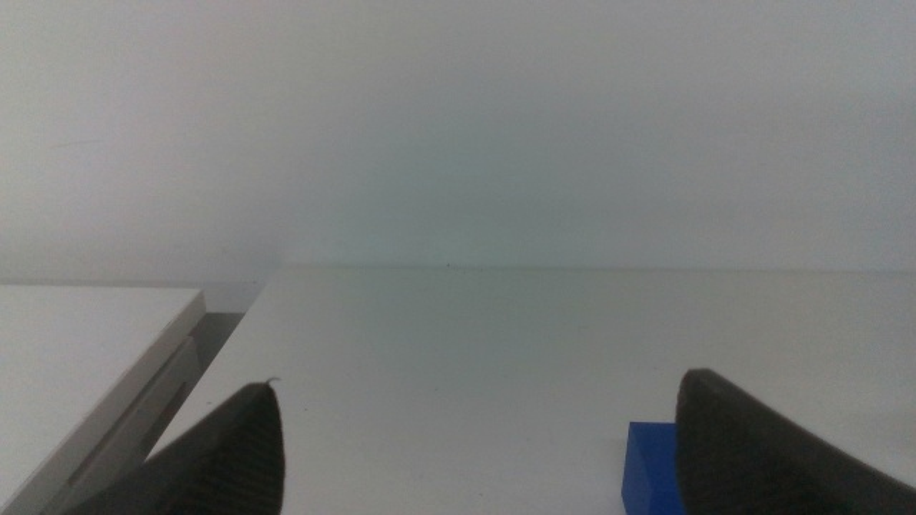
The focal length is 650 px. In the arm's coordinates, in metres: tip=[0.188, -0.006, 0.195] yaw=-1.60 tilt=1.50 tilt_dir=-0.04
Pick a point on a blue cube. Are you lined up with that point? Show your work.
Blue cube: pixel (650, 479)
Spot straight below the gripper: below the image
Error right in the image ≈ 0.096 m
Error up in the image ≈ 0.146 m
Image right, in the arm's axes = (cos(yaw), sin(yaw)) = (cos(-1.60), sin(-1.60)) = (-0.029, -1.000)
Image up, in the arm's axes = (-sin(yaw), cos(yaw)) = (1.000, -0.029)
Move = error right × image right + error up × image up = 0.096 × (-0.029, -1.000) + 0.146 × (1.000, -0.029) = (0.143, -0.100) m
Goal = tip + move = (0.188, -0.006) + (0.143, -0.100) = (0.331, -0.106) m
Distance to move = √(0.143² + (-0.100)²) = 0.174 m
Lined up (within 0.02 m)? 0.174 ≥ 0.02, so no
